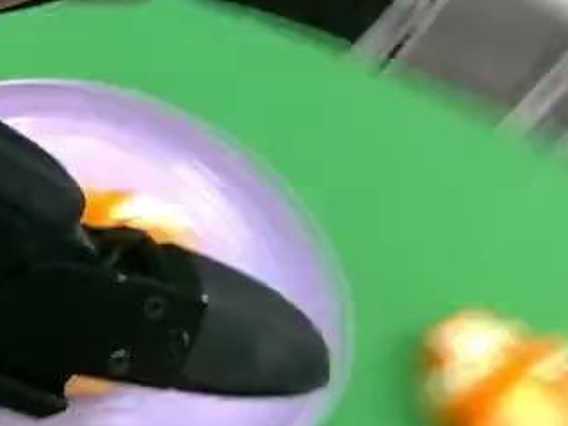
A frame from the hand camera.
distance camera to pixel 173,172 = 36.1 centimetres.
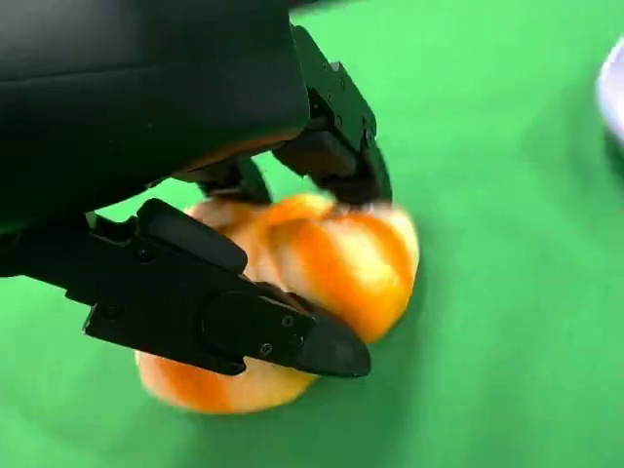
distance camera to the roll seen at 332,278 = 12.1 centimetres.
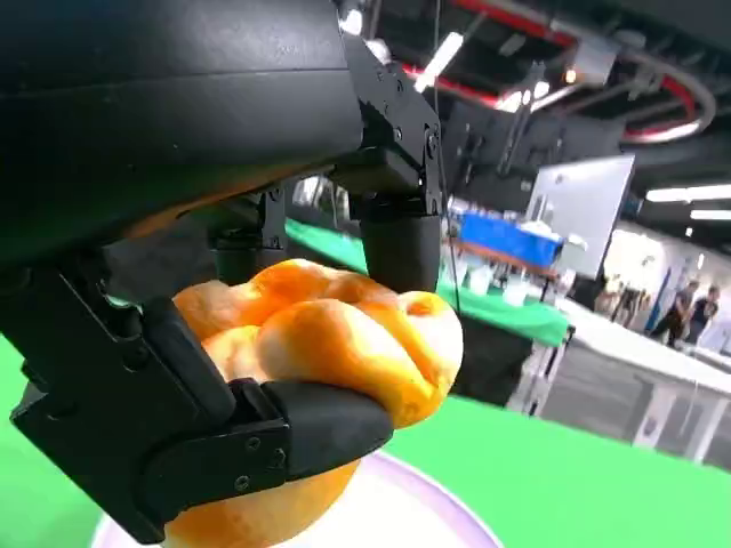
distance camera to pixel 486,325 = 126.9 centimetres.
